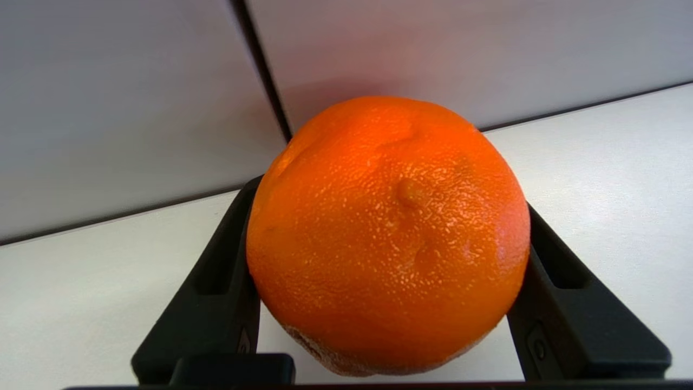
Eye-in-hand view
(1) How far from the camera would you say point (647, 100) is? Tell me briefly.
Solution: That's 17.5 centimetres.
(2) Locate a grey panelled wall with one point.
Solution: (109, 109)
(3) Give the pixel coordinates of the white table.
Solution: (607, 179)
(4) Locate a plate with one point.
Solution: I don't see a plate.
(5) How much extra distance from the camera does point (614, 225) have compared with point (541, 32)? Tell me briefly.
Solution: 4.8 centimetres more distance.
